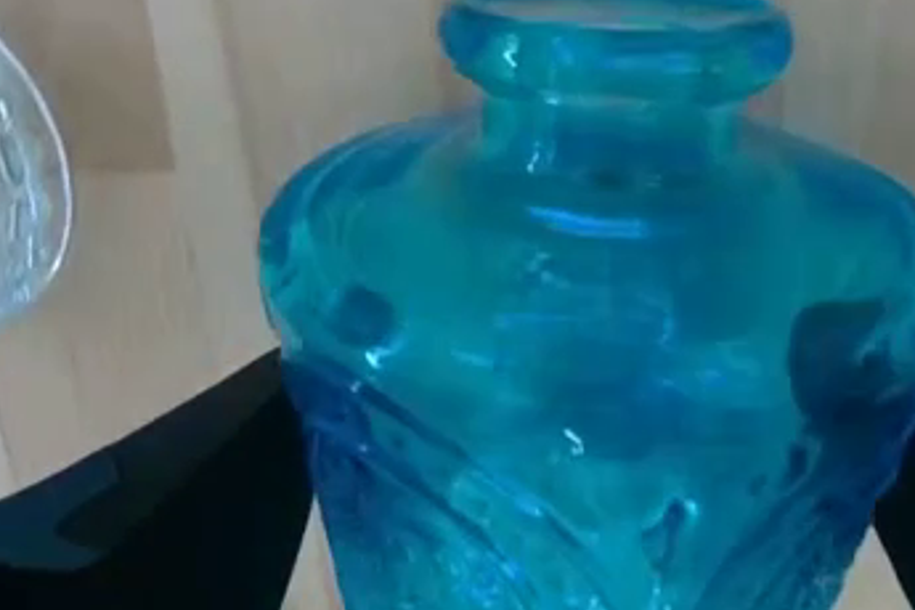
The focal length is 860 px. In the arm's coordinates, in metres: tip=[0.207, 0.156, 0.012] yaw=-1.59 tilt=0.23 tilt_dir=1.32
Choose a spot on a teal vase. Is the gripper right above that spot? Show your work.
Teal vase: pixel (613, 404)
Spot straight below the gripper: (580, 375)
Offset right in the image ~ 0.008 m
Offset up in the image ~ 0.016 m (measured in the arm's xy plane; from this camera angle, the point appears below the landing spot)
Image right, in the arm's axes = (cos(yaw), sin(yaw)) = (cos(-1.59), sin(-1.59)) = (-0.019, -1.000)
Image up, in the arm's axes = (-sin(yaw), cos(yaw)) = (1.000, -0.019)
Move = offset right * image right + offset up * image up = 0.008 * (-0.019, -1.000) + 0.016 * (1.000, -0.019) = (0.016, -0.008) m
Target = tip + move = (0.207, 0.156) + (0.016, -0.008) = (0.223, 0.148) m
Distance to move = sqrt(0.016**2 + (-0.008)**2) = 0.018 m
Lined up (within 0.02 m)? 0.018 < 0.02, so yes
